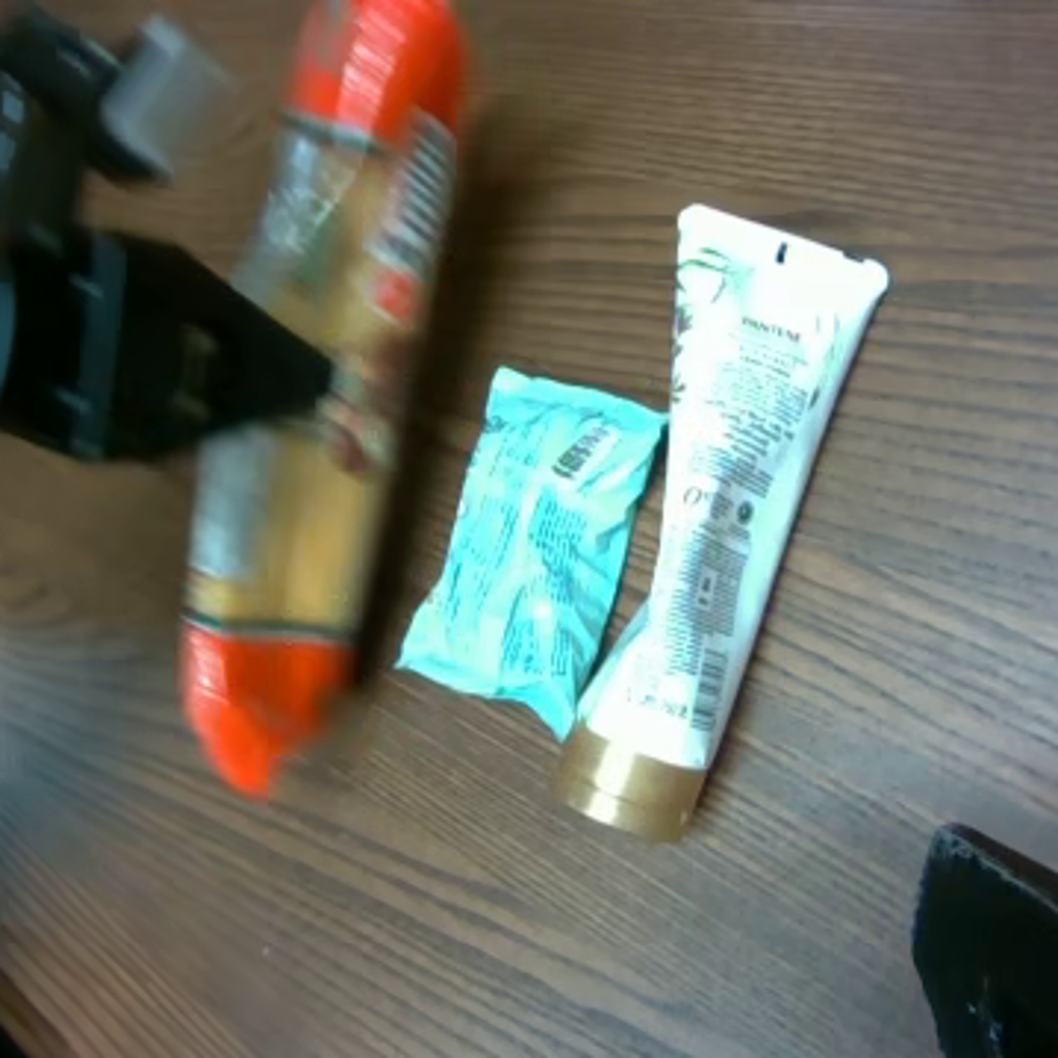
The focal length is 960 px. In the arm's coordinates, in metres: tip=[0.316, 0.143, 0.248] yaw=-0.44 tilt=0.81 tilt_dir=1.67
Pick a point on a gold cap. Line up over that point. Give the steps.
Gold cap: pixel (638, 794)
Going straight down, the gripper lands at: (820, 796)
Error right in the image ~ -0.049 m
Error up in the image ~ 0.001 m
Image right, in the arm's axes = (cos(yaw), sin(yaw)) = (cos(-0.44), sin(-0.44)) = (0.905, -0.426)
Image up, in the arm's axes = (-sin(yaw), cos(yaw)) = (0.426, 0.905)
Move = error right * image right + error up * image up = -0.049 * (0.905, -0.426) + 0.001 * (0.426, 0.905) = (-0.044, 0.022) m
Target = tip + move = (0.316, 0.143) + (-0.044, 0.022) = (0.272, 0.165) m
Length of the move = sqrt((-0.044)**2 + 0.022**2) = 0.049 m
Already lined up (within 0.02 m)? 0.049 >= 0.02, so no
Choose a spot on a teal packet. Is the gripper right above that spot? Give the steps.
Teal packet: pixel (511, 614)
Going straight down, the gripper lands at: (820, 796)
Error right in the image ~ -0.099 m
Error up in the image ~ 0.064 m
Image right, in the arm's axes = (cos(yaw), sin(yaw)) = (cos(-0.44), sin(-0.44)) = (0.905, -0.426)
Image up, in the arm's axes = (-sin(yaw), cos(yaw)) = (0.426, 0.905)
Move = error right * image right + error up * image up = -0.099 * (0.905, -0.426) + 0.064 * (0.426, 0.905) = (-0.062, 0.100) m
Target = tip + move = (0.316, 0.143) + (-0.062, 0.100) = (0.254, 0.243) m
Length of the move = sqrt((-0.062)**2 + 0.100**2) = 0.118 m
Lined up (within 0.02 m)? 0.118 >= 0.02, so no
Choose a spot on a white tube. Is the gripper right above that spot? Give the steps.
White tube: pixel (782, 296)
Going straight down, the gripper lands at: (820, 796)
Error right in the image ~ 0.007 m (measured in the arm's xy plane; from this camera angle, the point appears left of the landing spot)
Error up in the image ~ 0.160 m
Image right, in the arm's axes = (cos(yaw), sin(yaw)) = (cos(-0.44), sin(-0.44)) = (0.905, -0.426)
Image up, in the arm's axes = (-sin(yaw), cos(yaw)) = (0.426, 0.905)
Move = error right * image right + error up * image up = 0.007 * (0.905, -0.426) + 0.160 * (0.426, 0.905) = (0.074, 0.142) m
Target = tip + move = (0.316, 0.143) + (0.074, 0.142) = (0.390, 0.285) m
Length of the move = sqrt(0.074**2 + 0.142**2) = 0.160 m
Lined up (within 0.02 m)? 0.160 >= 0.02, so no
